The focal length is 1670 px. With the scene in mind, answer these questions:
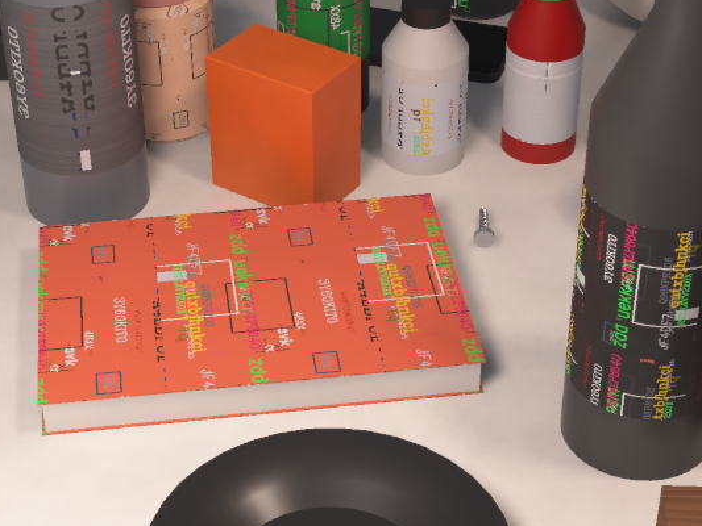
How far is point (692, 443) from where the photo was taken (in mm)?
813

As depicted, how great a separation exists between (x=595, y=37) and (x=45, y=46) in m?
0.431

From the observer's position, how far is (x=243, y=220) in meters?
0.961

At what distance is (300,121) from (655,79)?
296 mm

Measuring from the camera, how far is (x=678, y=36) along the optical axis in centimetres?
69.7

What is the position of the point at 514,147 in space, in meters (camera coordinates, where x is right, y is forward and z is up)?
(0.102, 1.047, 0.072)

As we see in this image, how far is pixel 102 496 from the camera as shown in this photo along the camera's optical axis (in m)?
0.810

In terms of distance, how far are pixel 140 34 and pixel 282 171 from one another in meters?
0.126

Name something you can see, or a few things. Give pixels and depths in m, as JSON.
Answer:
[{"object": "box", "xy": [283, 119], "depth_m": 0.963}, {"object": "bolt", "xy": [484, 232], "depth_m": 0.968}, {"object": "bottle", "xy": [543, 66], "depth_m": 1.004}]

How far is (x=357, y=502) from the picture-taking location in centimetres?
79.9

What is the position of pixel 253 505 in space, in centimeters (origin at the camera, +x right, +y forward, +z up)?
(-4.6, 79.3, -11.6)

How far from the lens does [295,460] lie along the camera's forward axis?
808 millimetres

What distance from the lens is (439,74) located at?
3.261 feet

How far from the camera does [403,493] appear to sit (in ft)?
2.615
